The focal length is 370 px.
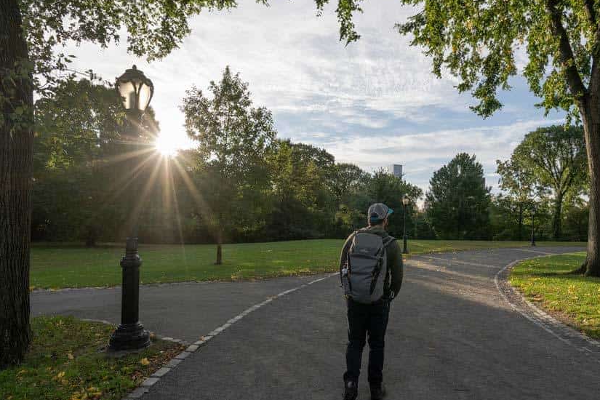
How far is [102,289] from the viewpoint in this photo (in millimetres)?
11334

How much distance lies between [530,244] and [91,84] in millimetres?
42266

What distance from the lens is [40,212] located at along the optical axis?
34433 millimetres

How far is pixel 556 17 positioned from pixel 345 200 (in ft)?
161

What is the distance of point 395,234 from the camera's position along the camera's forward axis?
53.1 metres

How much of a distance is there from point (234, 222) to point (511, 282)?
437 inches

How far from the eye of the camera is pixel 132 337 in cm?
561

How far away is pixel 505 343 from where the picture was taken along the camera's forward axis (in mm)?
6278

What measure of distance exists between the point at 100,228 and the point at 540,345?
39.2m

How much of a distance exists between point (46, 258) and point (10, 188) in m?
24.4

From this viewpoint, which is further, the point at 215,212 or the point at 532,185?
the point at 532,185

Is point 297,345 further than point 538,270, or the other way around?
point 538,270

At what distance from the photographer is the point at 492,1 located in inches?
516

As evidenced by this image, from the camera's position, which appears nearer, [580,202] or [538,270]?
[538,270]

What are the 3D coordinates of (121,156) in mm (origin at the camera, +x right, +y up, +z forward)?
(-3078, 743, 6049)

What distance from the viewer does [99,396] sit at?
3.97 metres

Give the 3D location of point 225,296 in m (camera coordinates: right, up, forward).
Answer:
(-2.07, -2.63, 10.05)

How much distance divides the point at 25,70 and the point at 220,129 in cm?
1317

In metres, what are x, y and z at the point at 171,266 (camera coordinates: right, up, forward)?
(-6.53, -3.33, 18.18)

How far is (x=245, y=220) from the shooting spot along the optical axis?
17368 millimetres

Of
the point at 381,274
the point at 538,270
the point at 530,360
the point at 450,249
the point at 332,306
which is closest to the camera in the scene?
the point at 381,274

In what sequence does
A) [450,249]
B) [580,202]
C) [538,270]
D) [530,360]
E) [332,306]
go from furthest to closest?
1. [580,202]
2. [450,249]
3. [538,270]
4. [332,306]
5. [530,360]

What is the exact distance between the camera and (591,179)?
13132mm
